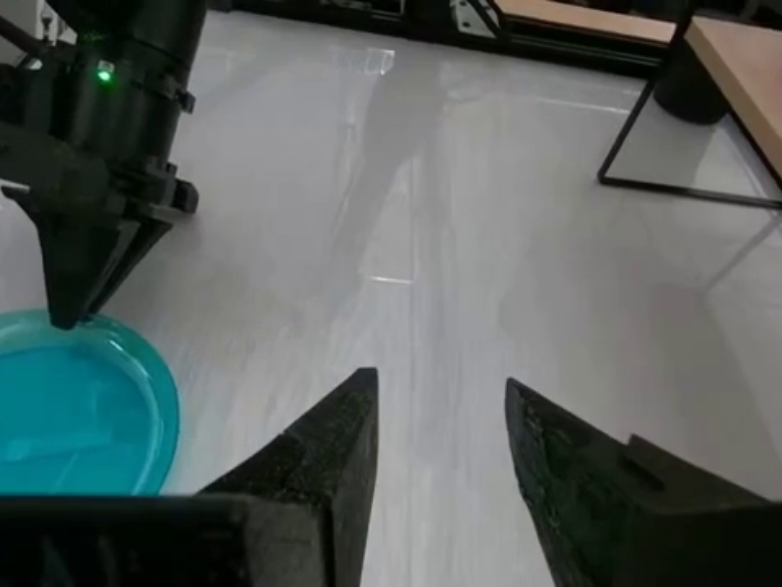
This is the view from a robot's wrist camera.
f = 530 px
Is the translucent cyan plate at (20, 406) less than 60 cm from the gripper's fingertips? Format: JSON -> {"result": true}
